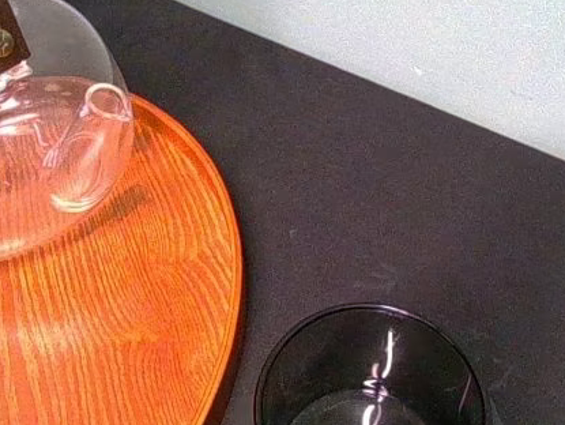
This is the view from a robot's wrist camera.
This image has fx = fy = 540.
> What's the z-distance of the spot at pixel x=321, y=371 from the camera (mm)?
184 mm.
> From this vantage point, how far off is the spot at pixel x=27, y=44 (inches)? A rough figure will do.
Looks like 9 in.
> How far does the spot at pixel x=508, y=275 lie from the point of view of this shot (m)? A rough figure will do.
Maybe 0.24 m.
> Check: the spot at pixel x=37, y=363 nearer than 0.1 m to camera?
No
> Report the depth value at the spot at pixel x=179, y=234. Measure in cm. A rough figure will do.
Around 27 cm.
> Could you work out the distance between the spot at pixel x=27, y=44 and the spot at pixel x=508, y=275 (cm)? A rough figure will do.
Around 23 cm.
